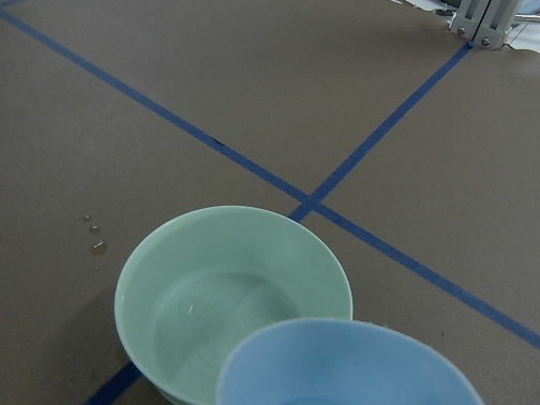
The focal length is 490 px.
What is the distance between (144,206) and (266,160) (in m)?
0.105

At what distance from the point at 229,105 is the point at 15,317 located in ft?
0.798

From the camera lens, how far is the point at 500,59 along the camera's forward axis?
577 mm

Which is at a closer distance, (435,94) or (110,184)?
(110,184)

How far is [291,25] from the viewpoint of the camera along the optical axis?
567mm

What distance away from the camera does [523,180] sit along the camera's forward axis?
423mm

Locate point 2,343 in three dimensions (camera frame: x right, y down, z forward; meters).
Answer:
(-0.141, 0.074, 0.269)

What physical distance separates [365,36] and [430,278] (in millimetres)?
340

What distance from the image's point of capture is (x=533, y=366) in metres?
0.298

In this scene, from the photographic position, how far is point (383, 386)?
0.177m

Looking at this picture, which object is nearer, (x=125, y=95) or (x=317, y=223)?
(x=317, y=223)

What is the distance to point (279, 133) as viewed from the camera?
0.423 meters

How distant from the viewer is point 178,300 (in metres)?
0.291

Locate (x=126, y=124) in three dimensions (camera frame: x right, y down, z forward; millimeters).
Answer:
(-116, -63, 405)

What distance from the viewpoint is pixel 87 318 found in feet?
0.935

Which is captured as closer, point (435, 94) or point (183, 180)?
point (183, 180)

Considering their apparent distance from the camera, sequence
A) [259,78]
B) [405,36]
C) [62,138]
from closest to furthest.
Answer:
[62,138] < [259,78] < [405,36]

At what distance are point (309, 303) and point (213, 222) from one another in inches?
2.89

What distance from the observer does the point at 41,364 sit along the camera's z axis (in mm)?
264

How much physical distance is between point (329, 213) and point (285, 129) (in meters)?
0.101

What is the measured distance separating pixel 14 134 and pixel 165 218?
0.464 ft

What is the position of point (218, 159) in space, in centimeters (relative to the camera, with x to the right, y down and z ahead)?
(-4.1, -3.4, 39.1)

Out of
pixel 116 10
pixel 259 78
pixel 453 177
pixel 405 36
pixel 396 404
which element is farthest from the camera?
pixel 405 36
